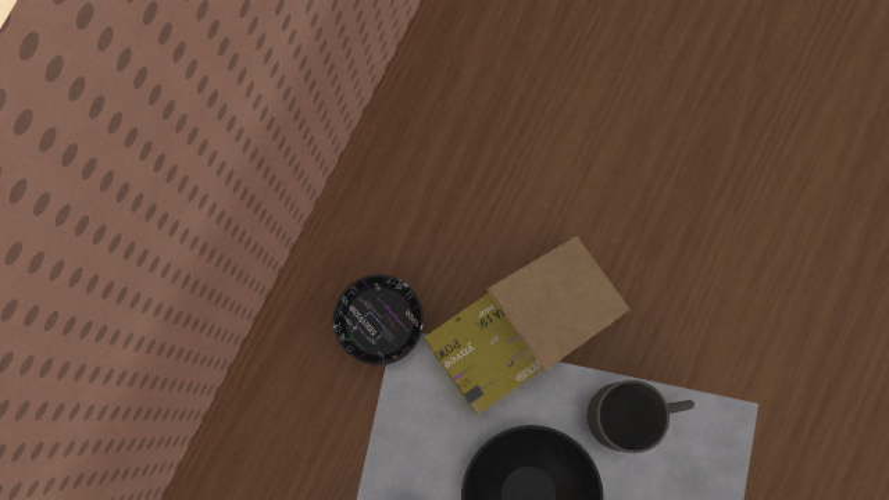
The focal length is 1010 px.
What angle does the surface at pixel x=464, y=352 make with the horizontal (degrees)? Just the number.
0
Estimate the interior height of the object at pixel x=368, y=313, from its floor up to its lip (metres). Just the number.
0.02
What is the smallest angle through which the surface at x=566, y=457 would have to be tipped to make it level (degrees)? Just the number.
47
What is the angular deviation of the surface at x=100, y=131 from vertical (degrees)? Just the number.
0
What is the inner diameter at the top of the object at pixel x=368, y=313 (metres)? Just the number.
0.10
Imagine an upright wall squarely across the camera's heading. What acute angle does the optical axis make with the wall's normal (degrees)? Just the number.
80
